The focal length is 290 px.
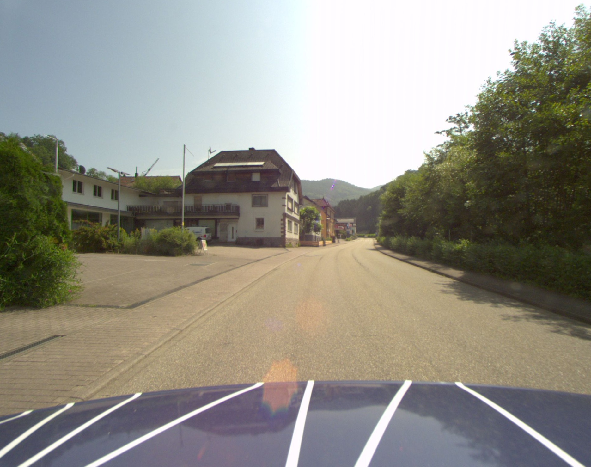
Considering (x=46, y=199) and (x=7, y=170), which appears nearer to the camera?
(x=7, y=170)

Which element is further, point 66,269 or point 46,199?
point 46,199

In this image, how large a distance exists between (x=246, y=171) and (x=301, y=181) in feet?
29.5

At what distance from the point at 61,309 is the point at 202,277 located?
16.2 ft

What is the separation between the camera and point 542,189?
1130 centimetres

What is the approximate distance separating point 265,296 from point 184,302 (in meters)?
2.06

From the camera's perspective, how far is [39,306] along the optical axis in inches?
241

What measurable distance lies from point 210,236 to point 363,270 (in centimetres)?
2221

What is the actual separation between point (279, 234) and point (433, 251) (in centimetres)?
1955

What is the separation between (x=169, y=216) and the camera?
110ft

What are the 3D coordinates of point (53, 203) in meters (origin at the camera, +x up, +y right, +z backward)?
(0.67, -5.46, -6.87)

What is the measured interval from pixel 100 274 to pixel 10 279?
4.95 meters

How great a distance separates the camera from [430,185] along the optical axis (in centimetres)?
2218

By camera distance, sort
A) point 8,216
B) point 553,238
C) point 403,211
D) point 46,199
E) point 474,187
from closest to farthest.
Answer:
1. point 8,216
2. point 46,199
3. point 553,238
4. point 474,187
5. point 403,211

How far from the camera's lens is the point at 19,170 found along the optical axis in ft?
20.5

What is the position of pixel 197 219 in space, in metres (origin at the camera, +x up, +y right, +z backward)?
(1.60, -11.45, -34.69)

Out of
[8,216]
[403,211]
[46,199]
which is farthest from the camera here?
[403,211]

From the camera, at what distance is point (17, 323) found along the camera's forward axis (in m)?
5.50

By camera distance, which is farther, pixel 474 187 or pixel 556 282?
pixel 474 187

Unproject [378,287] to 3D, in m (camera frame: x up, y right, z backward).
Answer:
(-1.69, 2.64, -8.91)

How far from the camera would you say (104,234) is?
17411mm

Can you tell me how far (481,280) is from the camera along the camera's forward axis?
31.4 ft

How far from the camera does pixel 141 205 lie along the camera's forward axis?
34.0 metres
